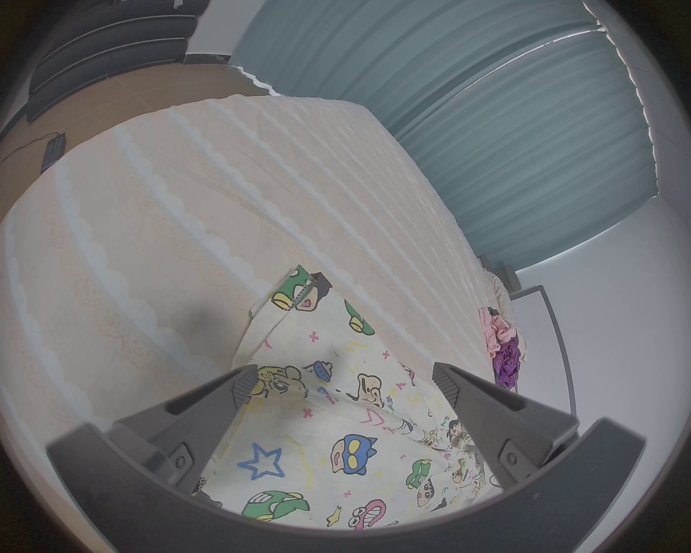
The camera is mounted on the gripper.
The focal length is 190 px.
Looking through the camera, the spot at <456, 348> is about 386 millimetres away.
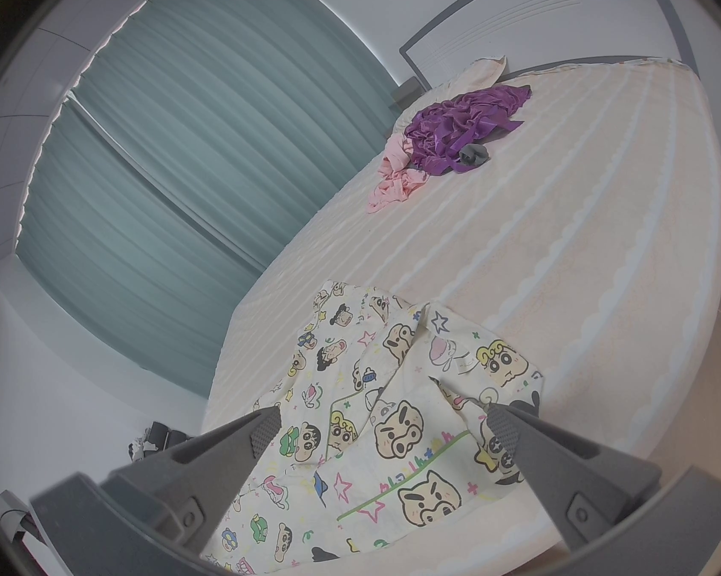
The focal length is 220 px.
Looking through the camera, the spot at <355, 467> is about 163 millimetres away.
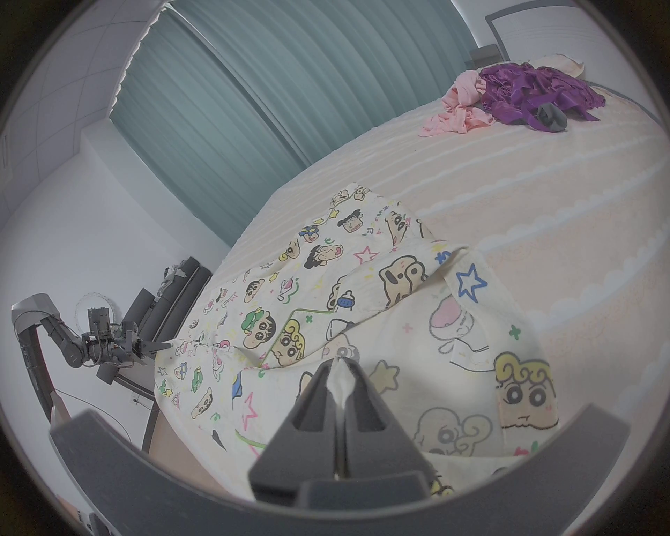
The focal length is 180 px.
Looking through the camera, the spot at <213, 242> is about 2096 millimetres away.
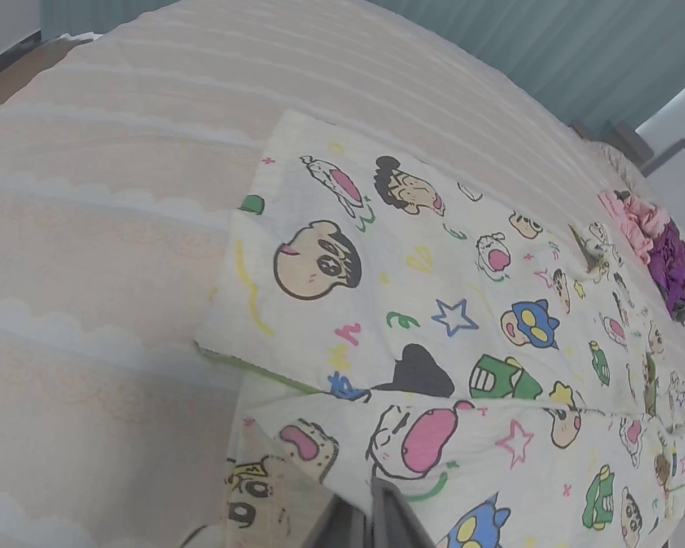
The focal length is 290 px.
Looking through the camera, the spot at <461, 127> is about 373 millimetres away.
